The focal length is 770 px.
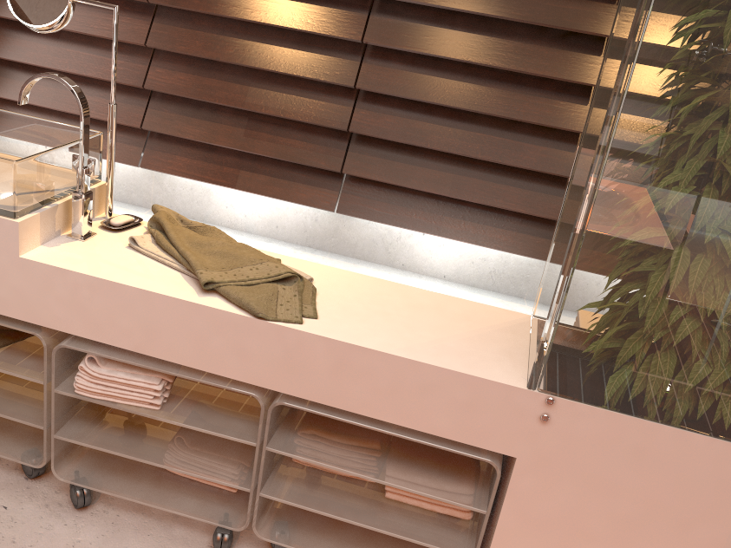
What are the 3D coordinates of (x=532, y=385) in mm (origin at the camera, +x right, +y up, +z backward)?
(309, -206, -1432)

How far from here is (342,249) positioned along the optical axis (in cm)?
375

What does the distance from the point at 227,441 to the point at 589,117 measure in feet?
3.55

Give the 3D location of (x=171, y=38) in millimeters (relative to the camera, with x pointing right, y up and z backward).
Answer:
(-869, 1053, -3411)

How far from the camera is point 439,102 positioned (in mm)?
3227

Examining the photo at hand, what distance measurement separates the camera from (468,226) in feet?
11.2

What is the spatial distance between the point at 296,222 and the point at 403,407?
234cm

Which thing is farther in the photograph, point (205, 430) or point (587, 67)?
point (587, 67)

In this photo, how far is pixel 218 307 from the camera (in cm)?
153

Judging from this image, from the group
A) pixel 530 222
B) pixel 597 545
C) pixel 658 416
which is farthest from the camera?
pixel 530 222

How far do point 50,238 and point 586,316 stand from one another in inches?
45.3

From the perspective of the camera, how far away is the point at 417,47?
10.4 ft

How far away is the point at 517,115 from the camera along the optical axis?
10.4ft

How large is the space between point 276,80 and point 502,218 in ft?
3.87

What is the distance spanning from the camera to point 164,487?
1806mm

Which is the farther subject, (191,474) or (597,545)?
(191,474)

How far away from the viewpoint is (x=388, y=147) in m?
3.42

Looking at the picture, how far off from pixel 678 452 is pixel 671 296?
31cm

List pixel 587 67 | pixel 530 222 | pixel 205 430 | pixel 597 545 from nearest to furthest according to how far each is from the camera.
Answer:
pixel 597 545, pixel 205 430, pixel 587 67, pixel 530 222

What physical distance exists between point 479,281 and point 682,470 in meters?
2.25

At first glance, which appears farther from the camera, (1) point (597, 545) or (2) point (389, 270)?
(2) point (389, 270)

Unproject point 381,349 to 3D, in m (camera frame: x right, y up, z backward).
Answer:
(0.03, -0.15, -1.49)

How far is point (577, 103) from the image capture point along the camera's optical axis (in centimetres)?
316
